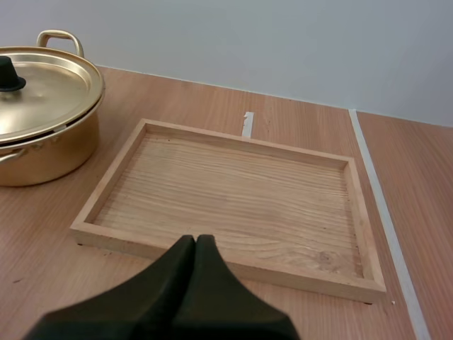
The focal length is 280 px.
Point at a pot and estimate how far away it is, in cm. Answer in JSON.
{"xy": [42, 114], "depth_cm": 24.8}
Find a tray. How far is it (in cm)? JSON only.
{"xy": [234, 139], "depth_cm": 32.8}
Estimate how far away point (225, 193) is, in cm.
28.9
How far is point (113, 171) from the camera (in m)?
0.274
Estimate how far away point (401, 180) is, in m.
0.344
